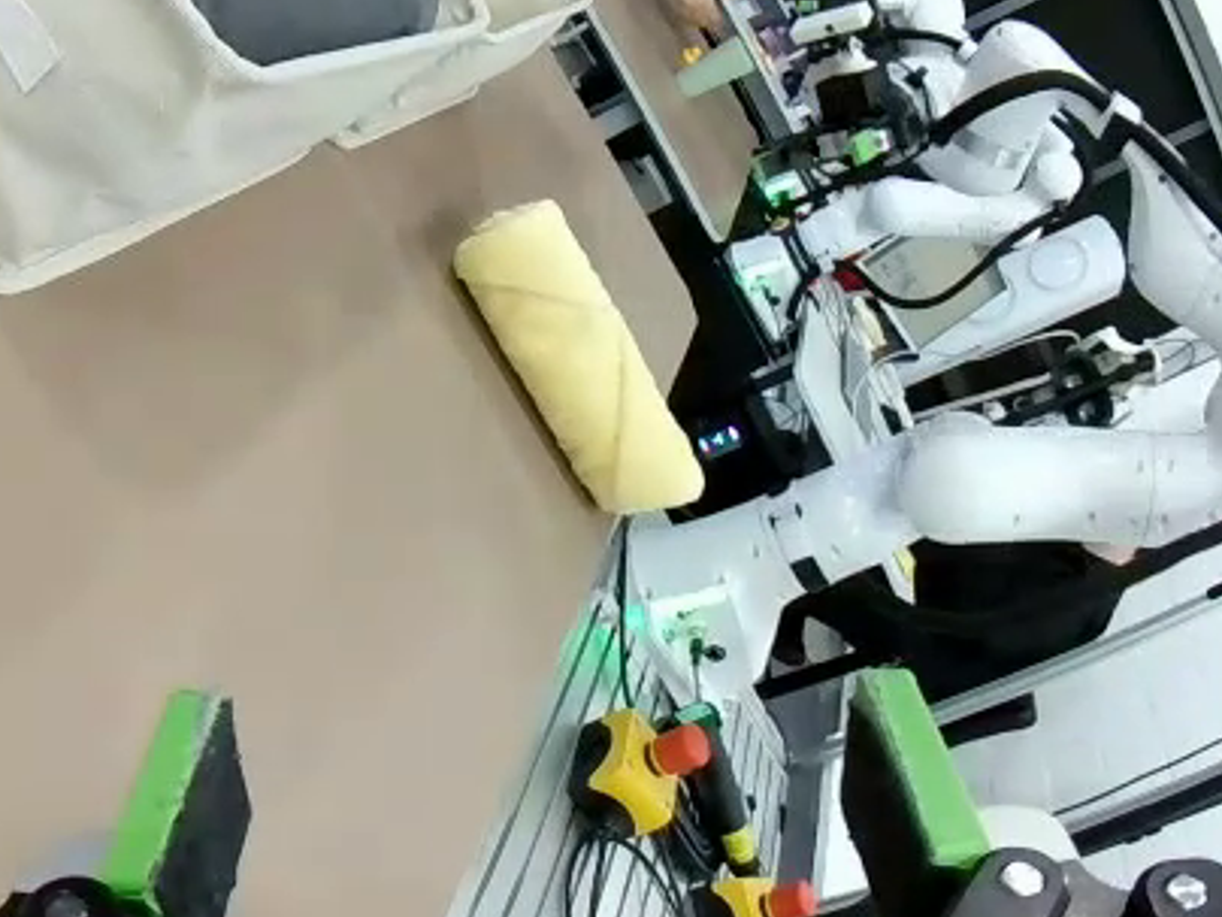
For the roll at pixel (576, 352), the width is 8 centimetres.
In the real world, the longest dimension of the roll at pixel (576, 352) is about 22 centimetres.
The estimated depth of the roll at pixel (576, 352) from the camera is 70 centimetres.
